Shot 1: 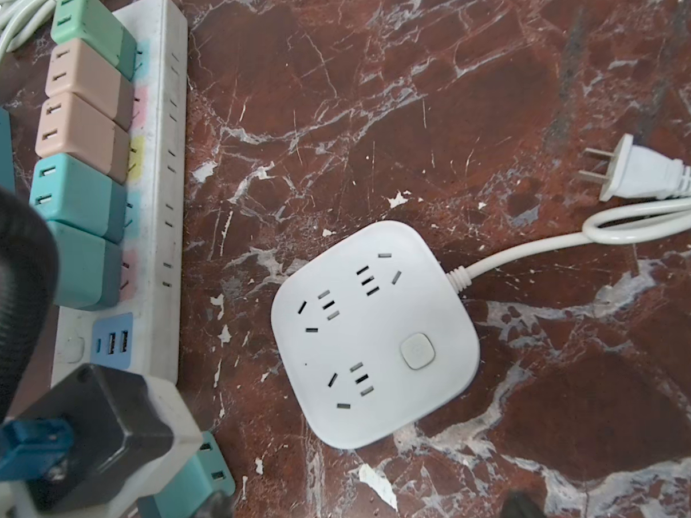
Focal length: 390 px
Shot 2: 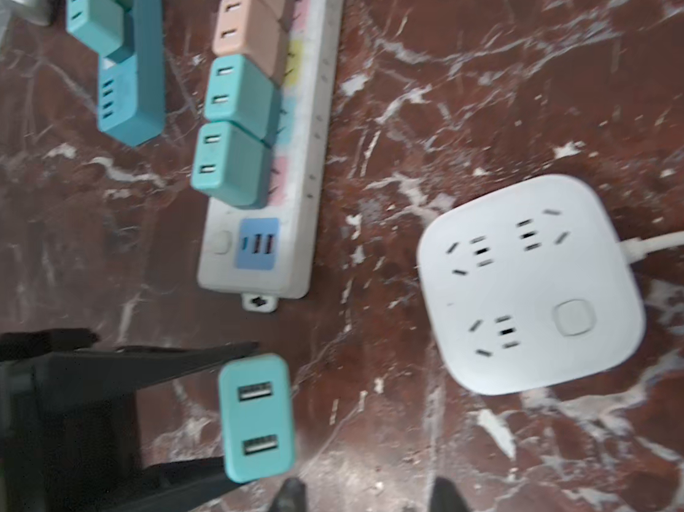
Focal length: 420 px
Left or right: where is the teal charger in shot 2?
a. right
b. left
b
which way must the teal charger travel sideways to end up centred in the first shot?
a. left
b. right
b
